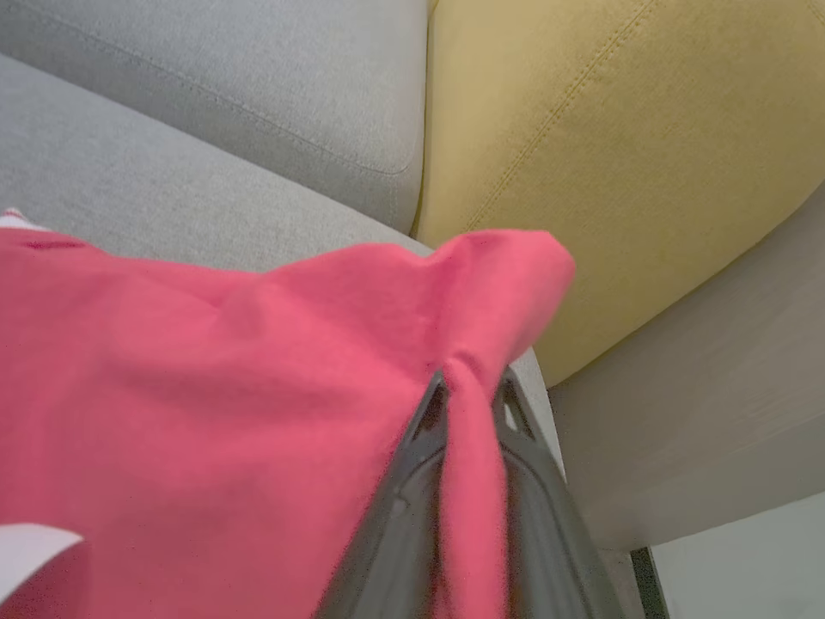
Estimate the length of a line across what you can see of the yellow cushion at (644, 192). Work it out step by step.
Actual size ≈ 39.7 cm
Edge pixels: (422, 192), (809, 192)
Size in the image = 809 − 422 = 387 px
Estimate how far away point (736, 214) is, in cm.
41.4
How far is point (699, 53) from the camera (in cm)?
31.2
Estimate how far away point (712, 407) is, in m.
0.461
